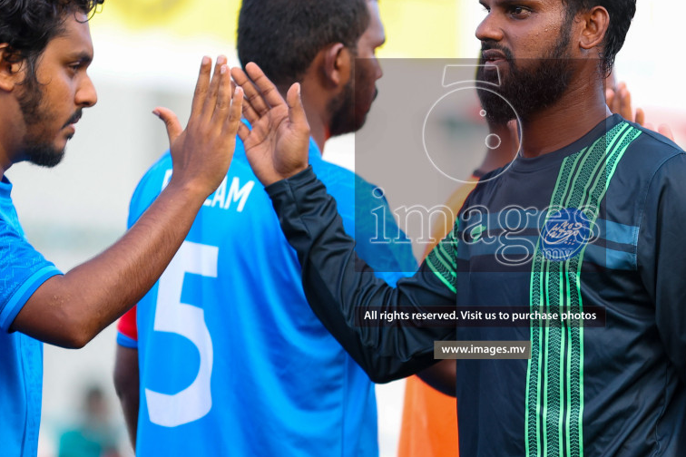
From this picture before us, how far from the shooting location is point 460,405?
255 inches

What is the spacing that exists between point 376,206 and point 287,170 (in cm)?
65

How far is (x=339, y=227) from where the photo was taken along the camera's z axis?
6.88 meters

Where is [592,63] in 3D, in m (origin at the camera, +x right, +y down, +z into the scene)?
(0.54, -0.36, 6.53)

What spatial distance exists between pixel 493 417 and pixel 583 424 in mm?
277

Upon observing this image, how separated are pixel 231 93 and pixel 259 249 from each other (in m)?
0.61

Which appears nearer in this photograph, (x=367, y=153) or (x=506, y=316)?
(x=506, y=316)

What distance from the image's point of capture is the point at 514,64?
21.2 feet

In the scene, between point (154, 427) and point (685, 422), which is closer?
point (685, 422)

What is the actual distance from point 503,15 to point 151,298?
1.42 meters

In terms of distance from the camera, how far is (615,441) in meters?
5.94

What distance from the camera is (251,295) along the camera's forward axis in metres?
7.15

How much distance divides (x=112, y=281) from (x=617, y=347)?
102cm

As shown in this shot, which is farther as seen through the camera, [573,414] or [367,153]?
[367,153]

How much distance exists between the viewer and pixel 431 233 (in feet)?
26.0

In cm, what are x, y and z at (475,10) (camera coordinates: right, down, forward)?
(113, -186, 2576)

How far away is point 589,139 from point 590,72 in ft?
0.56

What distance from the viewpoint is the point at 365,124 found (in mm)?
7875

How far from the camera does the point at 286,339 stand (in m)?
7.05

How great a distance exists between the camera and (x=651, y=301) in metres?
6.11

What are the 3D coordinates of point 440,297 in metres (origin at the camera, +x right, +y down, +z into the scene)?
(0.22, 0.16, 6.80)
